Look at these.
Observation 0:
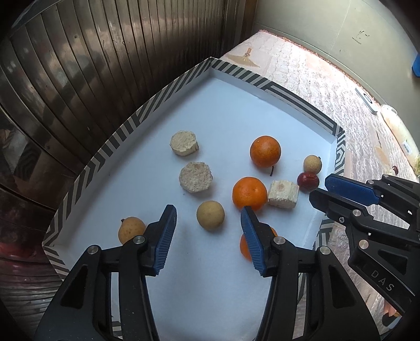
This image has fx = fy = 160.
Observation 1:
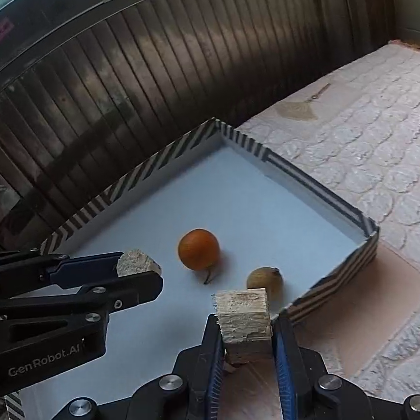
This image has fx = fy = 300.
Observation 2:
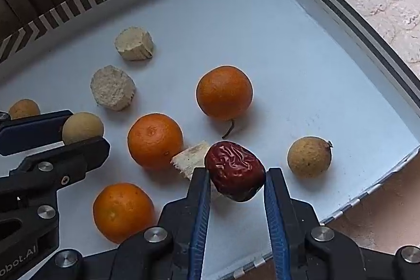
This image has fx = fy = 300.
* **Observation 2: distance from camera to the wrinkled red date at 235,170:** 0.116 meters
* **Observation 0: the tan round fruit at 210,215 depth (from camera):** 0.127 meters
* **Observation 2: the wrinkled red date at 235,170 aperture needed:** 0.027 meters
